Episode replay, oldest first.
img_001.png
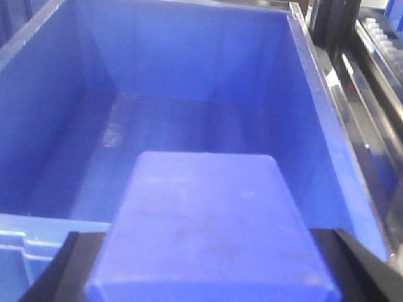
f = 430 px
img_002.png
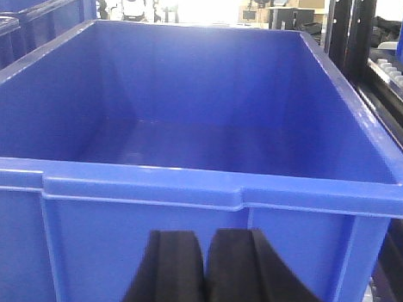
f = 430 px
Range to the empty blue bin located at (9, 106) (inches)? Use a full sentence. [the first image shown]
The distance from the camera to the empty blue bin located at (9, 106) comes out to 18.1 in.
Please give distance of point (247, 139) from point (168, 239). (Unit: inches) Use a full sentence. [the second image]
Point (247, 139) and point (168, 239) sit about 23.1 in from each other.
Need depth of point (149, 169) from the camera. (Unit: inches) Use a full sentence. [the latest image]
Looking through the camera, point (149, 169) is about 11.2 in away.
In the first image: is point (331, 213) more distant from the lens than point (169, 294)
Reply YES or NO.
YES
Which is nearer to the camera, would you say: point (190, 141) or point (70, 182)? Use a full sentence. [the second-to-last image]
Of point (190, 141) and point (70, 182), the one in front from the camera's view is point (70, 182).
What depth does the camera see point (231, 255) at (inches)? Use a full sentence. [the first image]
The depth at point (231, 255) is 2.9 in.
